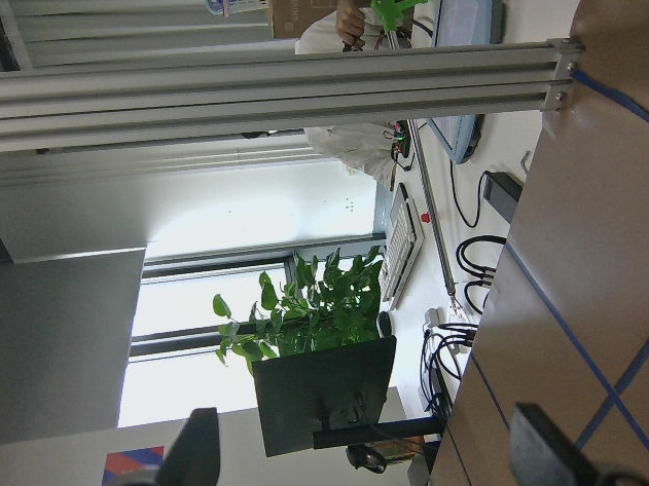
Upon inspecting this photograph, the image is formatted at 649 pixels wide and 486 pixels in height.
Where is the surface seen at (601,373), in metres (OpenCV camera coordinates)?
(0.283, 0.134, 0.487)

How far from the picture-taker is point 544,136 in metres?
0.531

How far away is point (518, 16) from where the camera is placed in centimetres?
69.3

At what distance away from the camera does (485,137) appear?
82.4cm

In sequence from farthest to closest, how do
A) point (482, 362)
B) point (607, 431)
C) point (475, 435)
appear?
point (475, 435)
point (482, 362)
point (607, 431)

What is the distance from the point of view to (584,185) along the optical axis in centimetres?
47.8

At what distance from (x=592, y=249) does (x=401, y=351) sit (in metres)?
1.095

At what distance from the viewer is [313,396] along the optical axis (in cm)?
110.8

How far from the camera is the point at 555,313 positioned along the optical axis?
553 millimetres

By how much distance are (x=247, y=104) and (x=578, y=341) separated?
426 mm

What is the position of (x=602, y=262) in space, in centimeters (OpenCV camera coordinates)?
(27.3, 1.9, 46.8)

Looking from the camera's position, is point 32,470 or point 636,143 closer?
point 636,143

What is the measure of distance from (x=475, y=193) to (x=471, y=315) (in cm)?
24.7

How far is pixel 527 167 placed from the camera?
2.329ft

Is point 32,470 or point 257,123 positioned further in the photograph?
point 32,470

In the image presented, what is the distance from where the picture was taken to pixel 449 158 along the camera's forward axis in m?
0.981

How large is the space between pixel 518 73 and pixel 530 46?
29mm

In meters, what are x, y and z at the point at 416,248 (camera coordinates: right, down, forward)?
(0.233, 0.013, 1.217)

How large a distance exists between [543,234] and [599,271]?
9.4 centimetres

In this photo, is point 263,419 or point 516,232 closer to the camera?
point 516,232

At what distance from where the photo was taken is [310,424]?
3.945ft

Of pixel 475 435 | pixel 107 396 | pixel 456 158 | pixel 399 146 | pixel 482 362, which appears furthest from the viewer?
pixel 107 396

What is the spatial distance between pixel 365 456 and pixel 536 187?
1038 mm
